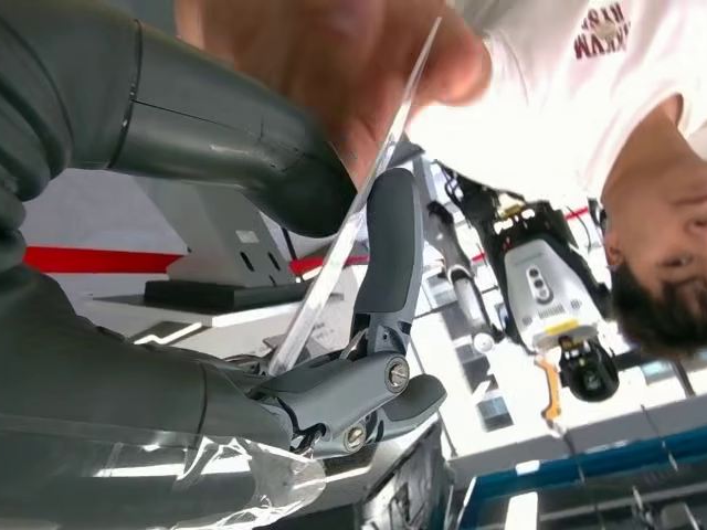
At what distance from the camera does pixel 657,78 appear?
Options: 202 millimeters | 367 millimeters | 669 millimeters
669 millimeters
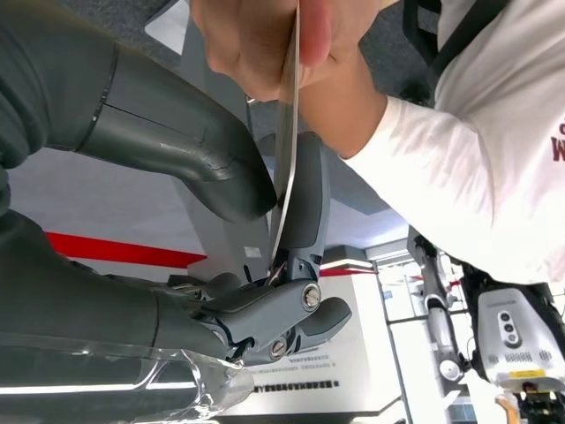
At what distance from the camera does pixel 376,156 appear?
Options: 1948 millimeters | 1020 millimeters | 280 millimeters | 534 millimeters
534 millimeters
